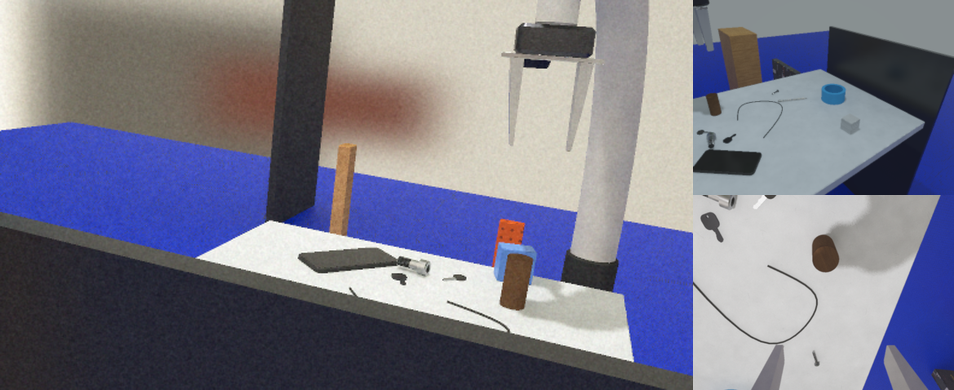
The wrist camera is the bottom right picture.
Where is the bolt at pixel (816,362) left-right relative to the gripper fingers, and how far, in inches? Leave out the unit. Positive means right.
-0.8
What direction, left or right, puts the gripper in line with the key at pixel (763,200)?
left
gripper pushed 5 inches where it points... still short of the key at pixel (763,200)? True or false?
True
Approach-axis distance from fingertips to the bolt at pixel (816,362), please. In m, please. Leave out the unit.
0.233
